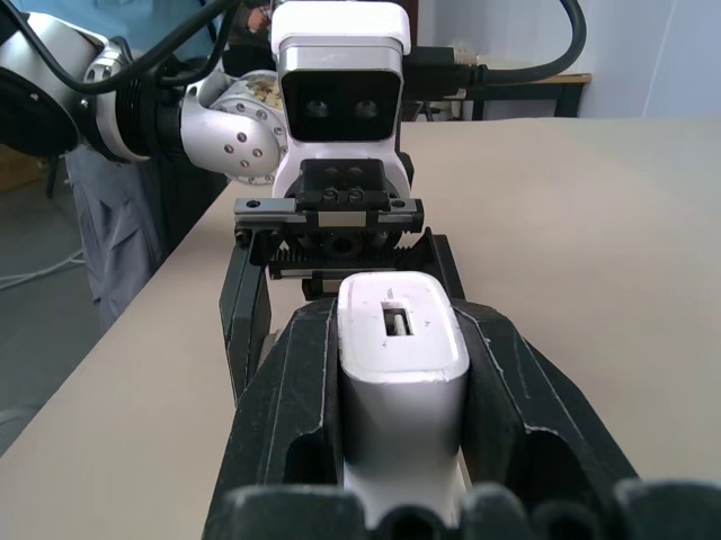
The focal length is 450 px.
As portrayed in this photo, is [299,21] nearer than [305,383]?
No

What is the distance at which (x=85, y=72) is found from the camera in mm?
252

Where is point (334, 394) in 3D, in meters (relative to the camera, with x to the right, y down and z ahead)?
(-0.003, 0.018, 0.063)

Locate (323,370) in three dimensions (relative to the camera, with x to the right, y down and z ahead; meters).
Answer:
(-0.004, 0.015, 0.065)

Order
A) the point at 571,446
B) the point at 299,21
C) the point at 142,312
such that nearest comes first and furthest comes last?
the point at 571,446 < the point at 299,21 < the point at 142,312

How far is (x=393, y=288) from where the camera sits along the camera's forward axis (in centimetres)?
9.1

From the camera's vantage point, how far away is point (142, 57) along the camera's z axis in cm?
20.5

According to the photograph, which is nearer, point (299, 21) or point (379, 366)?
point (379, 366)

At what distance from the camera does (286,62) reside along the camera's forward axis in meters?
0.135

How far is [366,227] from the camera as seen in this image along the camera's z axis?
6.46 inches

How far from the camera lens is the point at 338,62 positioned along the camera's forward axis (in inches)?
5.30

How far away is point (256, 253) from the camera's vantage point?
0.534 feet

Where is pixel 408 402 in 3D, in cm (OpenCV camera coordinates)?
(0.8, 2.1, 7.0)

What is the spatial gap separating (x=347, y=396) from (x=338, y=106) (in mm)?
108

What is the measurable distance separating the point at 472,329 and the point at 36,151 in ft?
0.966

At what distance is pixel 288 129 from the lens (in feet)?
0.525

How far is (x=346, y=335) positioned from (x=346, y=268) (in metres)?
0.098

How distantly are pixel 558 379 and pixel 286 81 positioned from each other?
0.384 ft

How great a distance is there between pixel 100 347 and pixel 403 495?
19.8 cm

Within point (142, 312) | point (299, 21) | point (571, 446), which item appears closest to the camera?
point (571, 446)

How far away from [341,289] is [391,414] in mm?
29

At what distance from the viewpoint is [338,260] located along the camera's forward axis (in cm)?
17.7

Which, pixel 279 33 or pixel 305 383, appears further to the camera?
pixel 279 33
